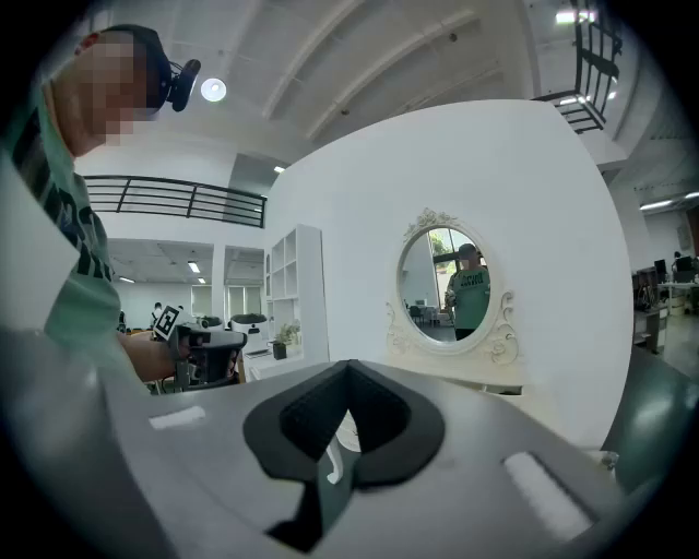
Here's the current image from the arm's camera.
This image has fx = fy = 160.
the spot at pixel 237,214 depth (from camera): 3.20 meters
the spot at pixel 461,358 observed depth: 0.62 meters
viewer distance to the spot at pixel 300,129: 3.72 meters
